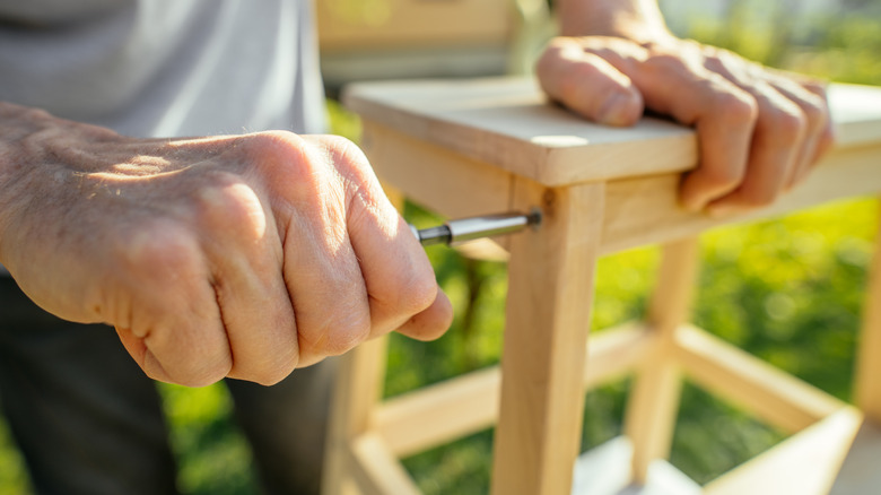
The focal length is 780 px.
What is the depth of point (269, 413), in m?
0.56
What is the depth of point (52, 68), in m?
0.40
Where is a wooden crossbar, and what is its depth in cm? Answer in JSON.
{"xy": [482, 394], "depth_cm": 56.7}
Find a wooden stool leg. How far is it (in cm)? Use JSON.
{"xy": [661, 364], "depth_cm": 66.5}
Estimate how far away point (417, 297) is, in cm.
24.2
